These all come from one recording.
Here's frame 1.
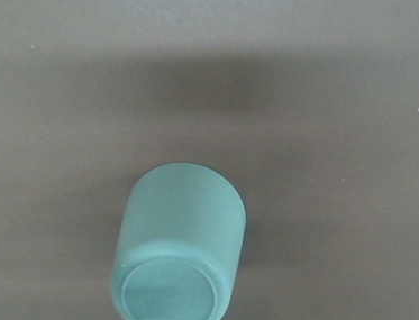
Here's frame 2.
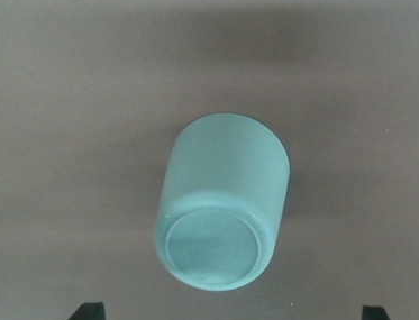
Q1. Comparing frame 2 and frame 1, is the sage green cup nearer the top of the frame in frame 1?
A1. No

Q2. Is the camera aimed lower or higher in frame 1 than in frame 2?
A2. Higher

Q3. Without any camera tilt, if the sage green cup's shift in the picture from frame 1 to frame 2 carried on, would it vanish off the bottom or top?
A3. Top

